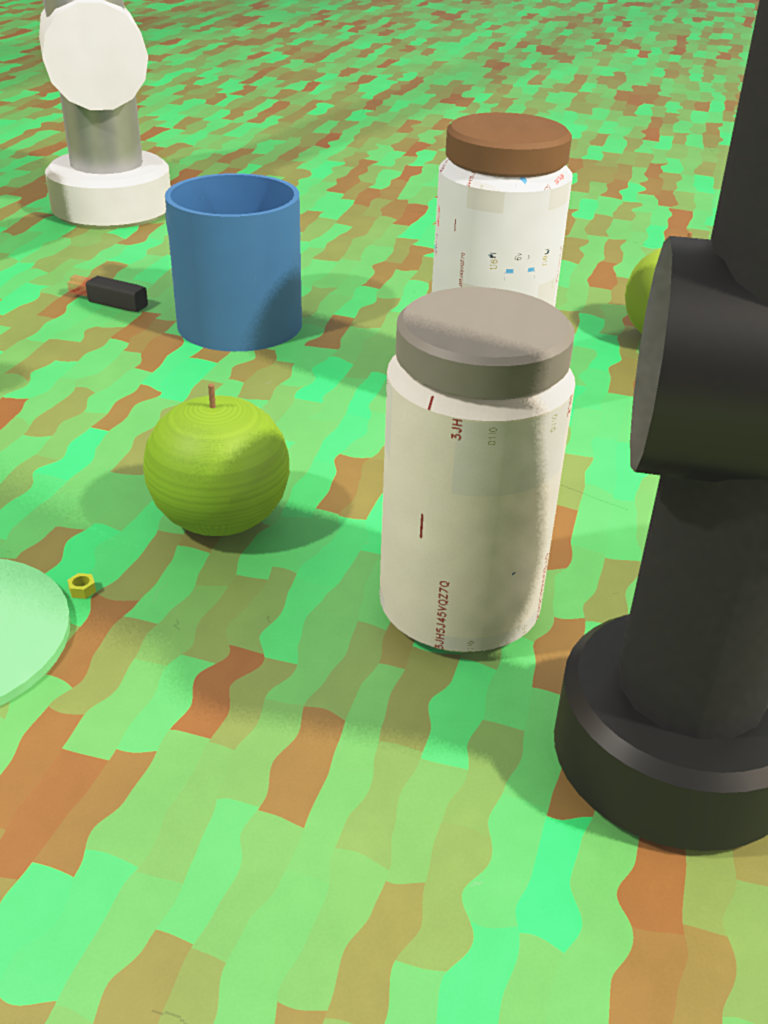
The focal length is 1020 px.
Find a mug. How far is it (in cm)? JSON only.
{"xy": [235, 260], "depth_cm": 55.7}
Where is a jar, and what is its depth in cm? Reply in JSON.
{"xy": [473, 464], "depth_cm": 33.2}
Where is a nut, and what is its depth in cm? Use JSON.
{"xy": [83, 582], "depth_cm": 41.2}
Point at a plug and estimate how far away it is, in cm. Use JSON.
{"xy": [110, 292], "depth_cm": 62.5}
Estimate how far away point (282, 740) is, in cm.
34.9
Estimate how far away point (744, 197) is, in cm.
23.3
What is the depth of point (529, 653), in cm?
38.8
